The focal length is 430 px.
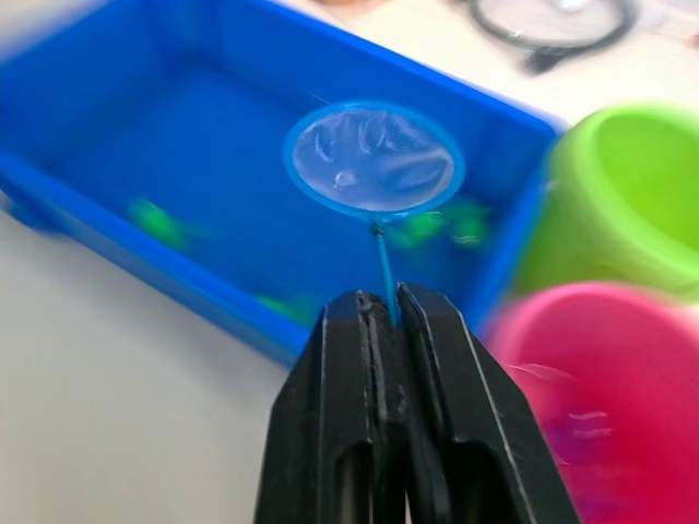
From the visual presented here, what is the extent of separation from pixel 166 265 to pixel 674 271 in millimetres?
222

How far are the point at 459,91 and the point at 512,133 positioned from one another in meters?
0.041

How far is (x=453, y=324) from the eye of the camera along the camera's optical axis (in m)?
0.070

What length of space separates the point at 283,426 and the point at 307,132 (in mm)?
161

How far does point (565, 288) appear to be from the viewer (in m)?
0.175

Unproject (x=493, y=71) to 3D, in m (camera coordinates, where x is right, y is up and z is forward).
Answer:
(0.134, 0.176, 0.396)

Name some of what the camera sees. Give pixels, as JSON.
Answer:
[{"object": "net", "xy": [374, 156]}]

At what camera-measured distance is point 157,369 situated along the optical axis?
23.1cm

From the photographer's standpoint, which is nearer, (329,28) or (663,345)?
(663,345)

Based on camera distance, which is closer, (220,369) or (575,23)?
(220,369)

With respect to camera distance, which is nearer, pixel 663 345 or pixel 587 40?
pixel 663 345

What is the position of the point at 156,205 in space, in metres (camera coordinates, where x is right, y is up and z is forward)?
(-0.119, 0.034, 0.266)

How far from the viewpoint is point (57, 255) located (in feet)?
0.844

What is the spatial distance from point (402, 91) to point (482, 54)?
0.609 ft

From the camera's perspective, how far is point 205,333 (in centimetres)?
24.0

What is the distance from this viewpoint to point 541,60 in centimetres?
40.8

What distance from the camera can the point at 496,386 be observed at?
6.1 cm

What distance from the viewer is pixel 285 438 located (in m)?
0.059
